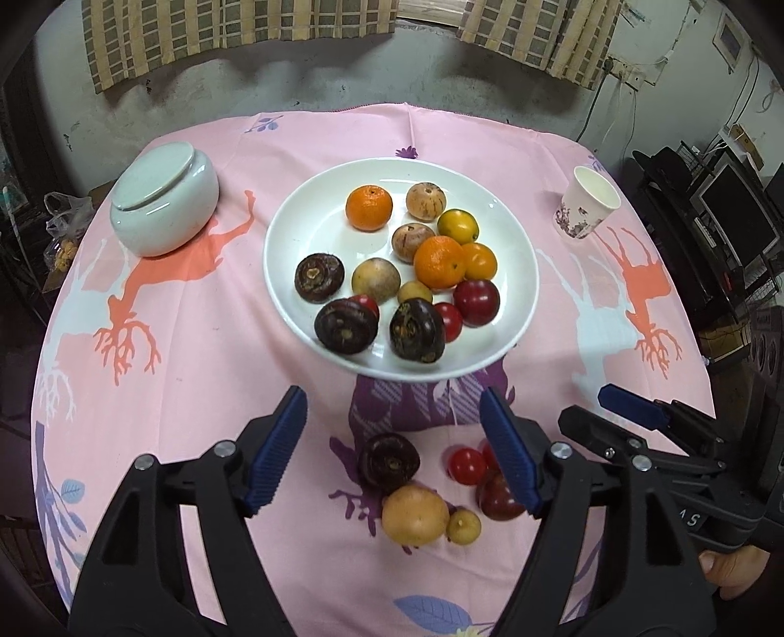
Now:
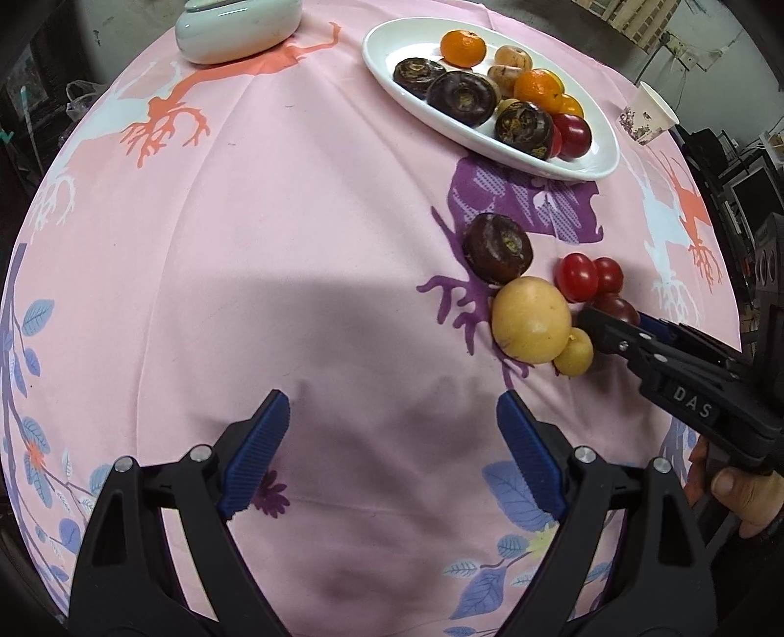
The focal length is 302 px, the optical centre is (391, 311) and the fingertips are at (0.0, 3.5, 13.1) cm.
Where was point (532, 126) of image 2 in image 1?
[418, 334]
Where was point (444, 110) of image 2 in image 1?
[331, 345]
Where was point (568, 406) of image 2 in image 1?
[465, 560]
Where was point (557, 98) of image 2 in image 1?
[459, 266]
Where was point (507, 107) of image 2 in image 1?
[399, 307]
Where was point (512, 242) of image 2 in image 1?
[395, 462]
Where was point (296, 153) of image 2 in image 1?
[227, 389]
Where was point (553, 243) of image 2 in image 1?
[449, 433]
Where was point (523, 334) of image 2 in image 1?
[403, 531]
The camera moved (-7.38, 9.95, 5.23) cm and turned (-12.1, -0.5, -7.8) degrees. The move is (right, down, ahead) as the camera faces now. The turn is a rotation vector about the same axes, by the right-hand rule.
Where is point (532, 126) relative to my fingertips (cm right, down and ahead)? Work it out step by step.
In image 1: (418, 334)
Lens distortion: too large to triangulate
Depth ≈ 16.1 cm
Right of the camera ≈ 9.6 cm
Down from the camera ≈ -12.7 cm
Offset = (right, down, depth) − fingertips = (9.6, -12.7, 16.1) − (0.0, 3.5, 13.1) = (9.6, -16.2, 3.0) cm
Would the fingertips close on that exact spot? no
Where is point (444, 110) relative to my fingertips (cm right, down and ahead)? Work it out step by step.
In image 1: (331, 345)
Lens distortion: too large to triangulate
Depth ≈ 15.6 cm
Right of the camera ≈ 3.3 cm
Down from the camera ≈ -12.5 cm
Offset = (right, down, depth) − fingertips = (3.3, -12.5, 15.6) − (0.0, 3.5, 13.1) = (3.3, -16.0, 2.5) cm
Would the fingertips close on that exact spot? no
